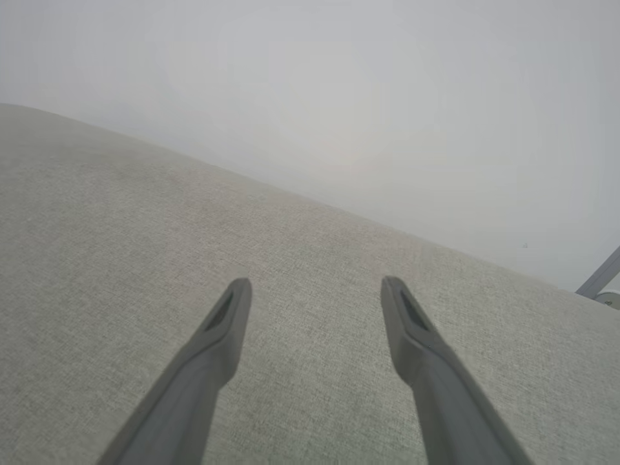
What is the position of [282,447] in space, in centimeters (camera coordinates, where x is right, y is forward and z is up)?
(-1.4, 15.7, -10.7)

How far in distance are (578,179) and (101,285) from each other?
0.526m

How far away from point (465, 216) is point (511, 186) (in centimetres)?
7.3

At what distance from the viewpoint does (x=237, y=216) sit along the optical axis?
30.1 centimetres

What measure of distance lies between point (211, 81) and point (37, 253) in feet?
1.214

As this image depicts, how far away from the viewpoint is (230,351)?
0.083 meters

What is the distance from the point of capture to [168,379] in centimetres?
6.8

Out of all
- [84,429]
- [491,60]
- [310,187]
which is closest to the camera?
[84,429]

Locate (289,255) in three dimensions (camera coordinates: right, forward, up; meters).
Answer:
(-0.018, 0.266, -0.019)

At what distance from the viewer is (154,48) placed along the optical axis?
19.54 inches

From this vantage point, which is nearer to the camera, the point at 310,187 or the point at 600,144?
the point at 600,144

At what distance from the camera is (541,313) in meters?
0.273

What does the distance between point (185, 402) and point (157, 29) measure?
0.577 metres

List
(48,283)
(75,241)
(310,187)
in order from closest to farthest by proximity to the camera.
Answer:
(48,283)
(75,241)
(310,187)

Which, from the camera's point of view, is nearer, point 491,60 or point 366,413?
point 366,413

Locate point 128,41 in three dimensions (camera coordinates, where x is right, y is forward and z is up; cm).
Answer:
(-29.5, 50.5, 31.1)

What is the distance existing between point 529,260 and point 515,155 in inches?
6.73

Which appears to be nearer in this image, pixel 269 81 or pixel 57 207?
pixel 57 207

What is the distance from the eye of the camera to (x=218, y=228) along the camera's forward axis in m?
0.279

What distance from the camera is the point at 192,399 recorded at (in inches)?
2.65

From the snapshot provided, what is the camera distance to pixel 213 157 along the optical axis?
0.571 meters

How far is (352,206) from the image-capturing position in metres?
0.531

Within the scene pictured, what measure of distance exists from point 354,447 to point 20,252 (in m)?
0.260
